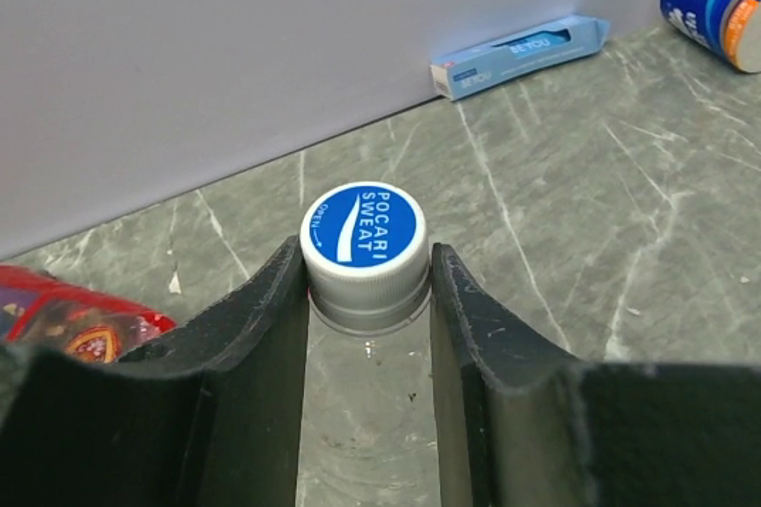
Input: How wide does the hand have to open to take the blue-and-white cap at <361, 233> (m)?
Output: 0.027
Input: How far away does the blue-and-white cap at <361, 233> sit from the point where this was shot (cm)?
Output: 12.7
